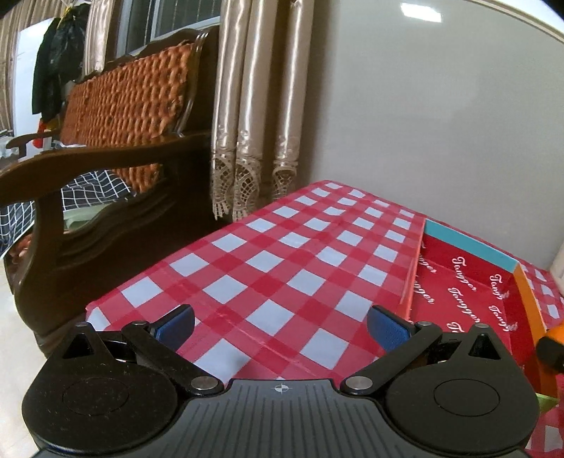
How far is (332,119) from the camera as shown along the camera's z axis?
22.77 inches

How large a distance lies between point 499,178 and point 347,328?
49.1 centimetres

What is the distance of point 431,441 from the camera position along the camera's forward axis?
36mm

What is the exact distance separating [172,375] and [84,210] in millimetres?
685

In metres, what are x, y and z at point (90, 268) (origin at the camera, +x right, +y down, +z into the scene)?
(-0.440, 0.057, 0.489)

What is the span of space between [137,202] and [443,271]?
0.683 m

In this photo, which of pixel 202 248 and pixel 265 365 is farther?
pixel 202 248

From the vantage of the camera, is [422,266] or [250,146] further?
[250,146]

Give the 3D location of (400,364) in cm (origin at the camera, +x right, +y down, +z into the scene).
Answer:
(3.6, 3.7, 6.8)

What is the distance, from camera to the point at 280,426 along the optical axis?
0.046 meters

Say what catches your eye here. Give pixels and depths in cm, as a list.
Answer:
- tablecloth (268, 254): 31.2 cm

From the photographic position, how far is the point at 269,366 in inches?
7.27

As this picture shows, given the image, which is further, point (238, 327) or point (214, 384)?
point (238, 327)

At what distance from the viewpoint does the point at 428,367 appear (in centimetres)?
6.2

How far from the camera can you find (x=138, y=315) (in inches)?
8.06

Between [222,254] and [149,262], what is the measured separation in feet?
1.423

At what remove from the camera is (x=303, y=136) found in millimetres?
641

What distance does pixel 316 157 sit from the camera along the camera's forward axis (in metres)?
0.643
